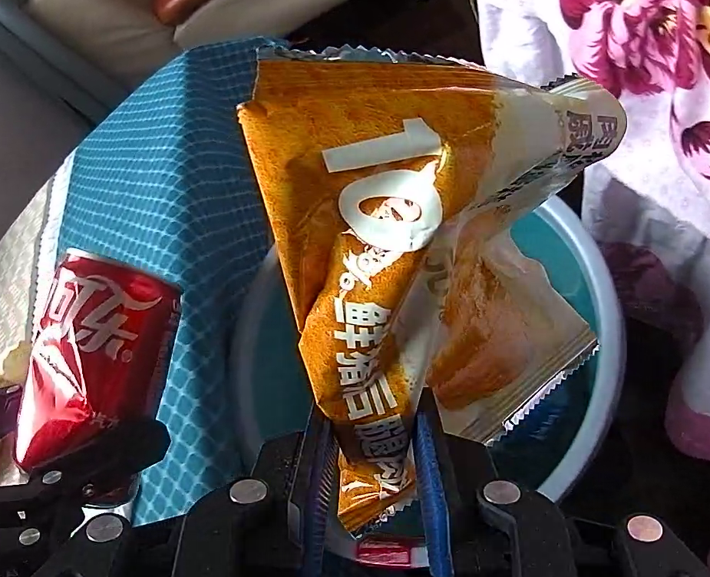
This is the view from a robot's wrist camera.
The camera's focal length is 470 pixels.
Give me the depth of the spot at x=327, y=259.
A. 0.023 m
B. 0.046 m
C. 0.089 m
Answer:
C
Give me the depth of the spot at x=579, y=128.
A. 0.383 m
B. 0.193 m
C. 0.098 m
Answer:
C
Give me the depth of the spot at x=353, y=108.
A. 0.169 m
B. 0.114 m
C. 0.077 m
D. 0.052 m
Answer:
C
